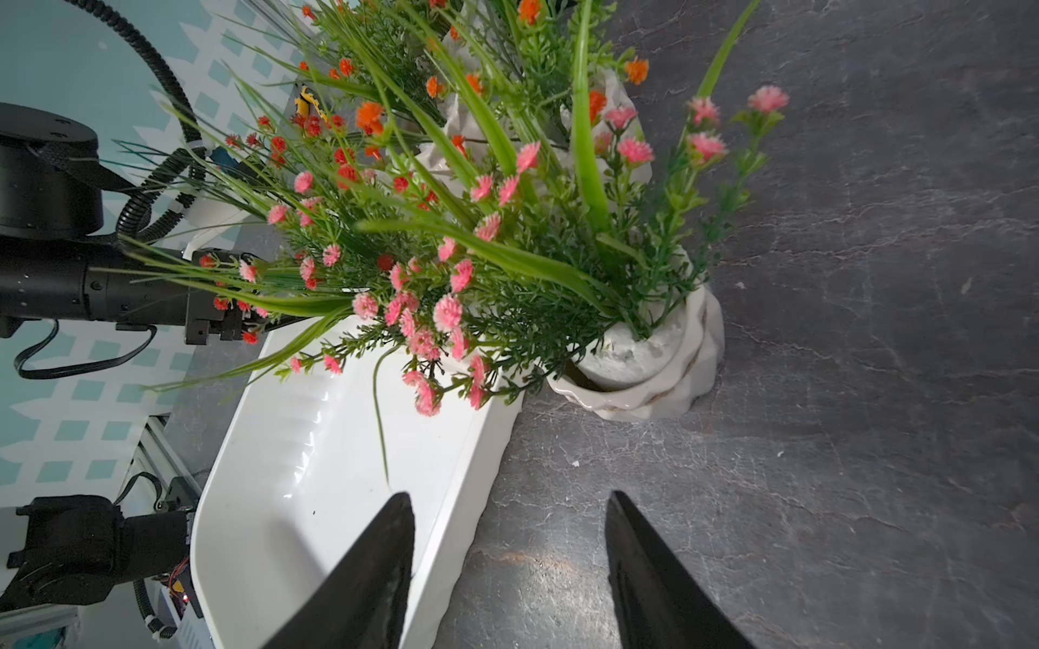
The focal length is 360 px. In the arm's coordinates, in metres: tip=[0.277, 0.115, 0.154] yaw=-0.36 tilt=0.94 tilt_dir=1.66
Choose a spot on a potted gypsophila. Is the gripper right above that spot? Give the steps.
Potted gypsophila: pixel (503, 258)
Where the gripper would land: (640, 489)
Gap right in the image ~ 0.002 m
Gap up in the image ~ 0.067 m
Image right, in the arm's axes = (cos(yaw), sin(yaw)) = (cos(-0.36), sin(-0.36)) = (0.936, -0.352)
Image up, in the arm's axes = (-sin(yaw), cos(yaw)) = (0.352, 0.936)
Move = gap right * image right + gap up * image up = 0.002 * (0.936, -0.352) + 0.067 * (0.352, 0.936) = (0.025, 0.062) m
Goal = tip + move = (0.277, 0.115) + (0.025, 0.062) = (0.302, 0.177) m
Distance to move = sqrt(0.025**2 + 0.062**2) = 0.067 m
Lined up (within 0.02 m)? 0.067 >= 0.02, so no
